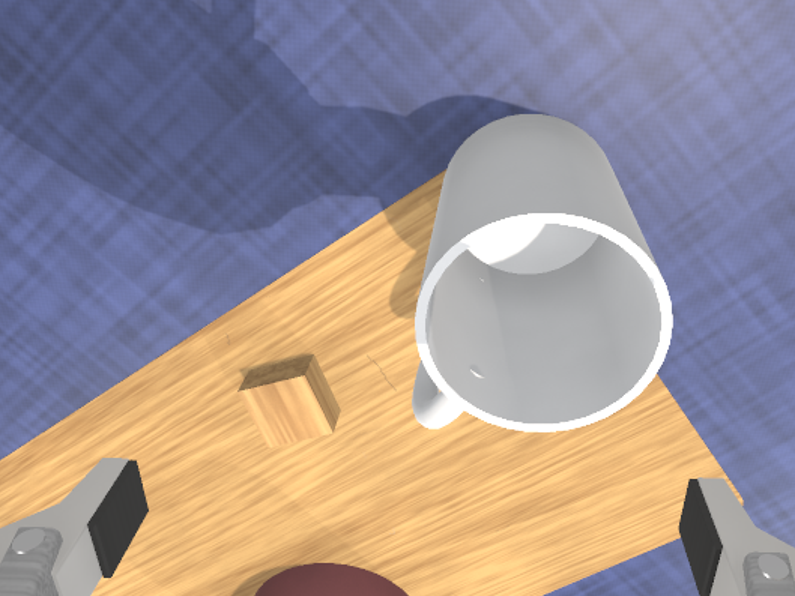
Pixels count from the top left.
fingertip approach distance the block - 16 centimetres
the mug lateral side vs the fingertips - Right
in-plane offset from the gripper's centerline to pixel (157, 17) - Left by 11 centimetres, up by 6 centimetres
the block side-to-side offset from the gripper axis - Left by 7 centimetres
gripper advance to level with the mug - 15 centimetres
